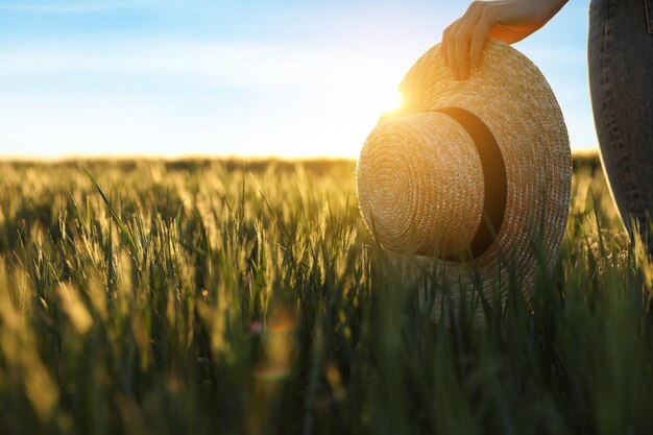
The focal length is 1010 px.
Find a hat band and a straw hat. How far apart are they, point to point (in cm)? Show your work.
Hat band: at (488, 178), depth ≈ 129.4 cm
Straw hat: at (469, 173), depth ≈ 128.0 cm
Gap in the image plane ≈ 2.7 cm
Depth gap = 129.4 - 128.0 = 1.4 cm
Distance = sqrt(gap in the image plane^2 + depth gap^2) = sqrt(2.7^2 + 1.4^2) = 3.0 cm
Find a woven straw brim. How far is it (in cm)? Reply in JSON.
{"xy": [521, 154], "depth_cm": 130.8}
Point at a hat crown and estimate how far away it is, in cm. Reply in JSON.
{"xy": [421, 185], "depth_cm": 132.3}
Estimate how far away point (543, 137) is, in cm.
129.1
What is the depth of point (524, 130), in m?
1.306
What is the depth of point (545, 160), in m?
1.294
